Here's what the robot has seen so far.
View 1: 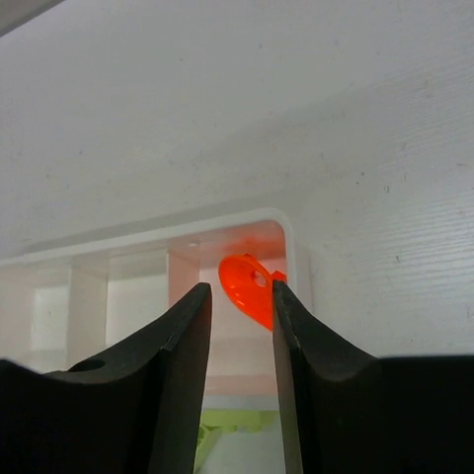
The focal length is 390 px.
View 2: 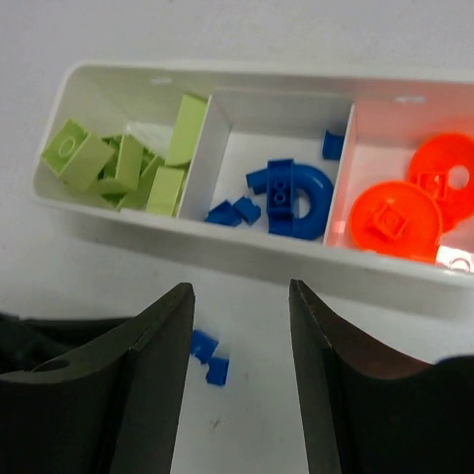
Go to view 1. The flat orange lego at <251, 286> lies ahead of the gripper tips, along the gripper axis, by 5.4 cm.
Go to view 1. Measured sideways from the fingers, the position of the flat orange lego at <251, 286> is 0.3 cm right.
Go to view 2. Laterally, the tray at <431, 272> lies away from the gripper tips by 7.8 cm right.
